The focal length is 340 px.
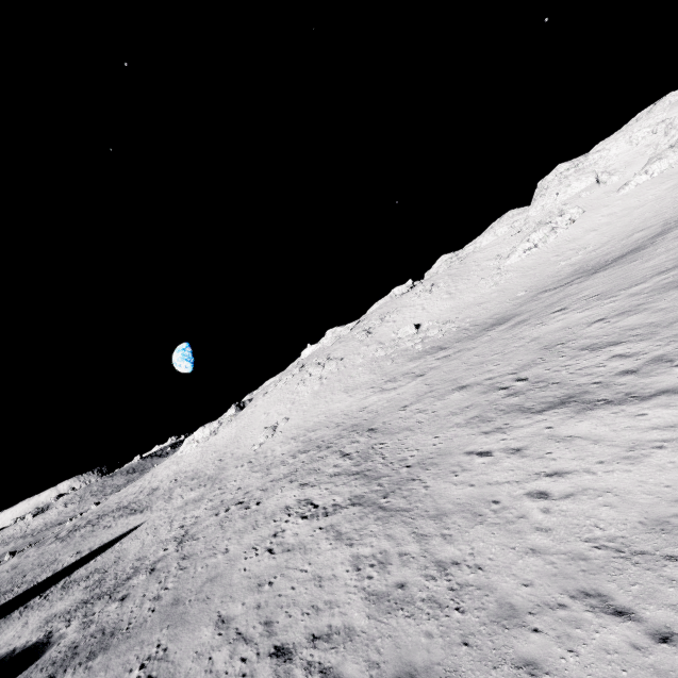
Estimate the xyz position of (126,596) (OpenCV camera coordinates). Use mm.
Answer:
(-11562, 14031, 18461)

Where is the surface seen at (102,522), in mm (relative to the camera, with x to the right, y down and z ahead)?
(-28616, 22251, 41184)

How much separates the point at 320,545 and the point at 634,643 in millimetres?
10056

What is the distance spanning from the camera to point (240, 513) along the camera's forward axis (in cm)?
2182

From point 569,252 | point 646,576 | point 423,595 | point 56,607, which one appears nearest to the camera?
point 646,576

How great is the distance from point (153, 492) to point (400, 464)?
40.6 m

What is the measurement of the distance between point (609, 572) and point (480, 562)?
295 cm

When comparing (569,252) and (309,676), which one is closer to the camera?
(309,676)

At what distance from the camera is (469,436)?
51.5 feet

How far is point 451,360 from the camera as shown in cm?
2877

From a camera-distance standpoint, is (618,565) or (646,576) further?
(618,565)

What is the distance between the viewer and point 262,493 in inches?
919

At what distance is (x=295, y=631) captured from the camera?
10066 mm

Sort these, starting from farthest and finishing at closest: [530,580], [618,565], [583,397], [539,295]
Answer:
[539,295], [583,397], [530,580], [618,565]

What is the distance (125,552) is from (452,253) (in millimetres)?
65929

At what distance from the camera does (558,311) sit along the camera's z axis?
973 inches

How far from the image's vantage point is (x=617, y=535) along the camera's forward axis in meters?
8.17

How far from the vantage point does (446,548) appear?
10.4 metres

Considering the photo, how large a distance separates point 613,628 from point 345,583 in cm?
722

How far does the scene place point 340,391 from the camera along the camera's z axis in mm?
39731

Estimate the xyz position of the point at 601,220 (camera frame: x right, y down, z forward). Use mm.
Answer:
(32490, -14526, 42140)

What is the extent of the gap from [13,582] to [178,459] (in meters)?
25.9

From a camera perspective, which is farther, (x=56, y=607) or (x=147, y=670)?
(x=56, y=607)
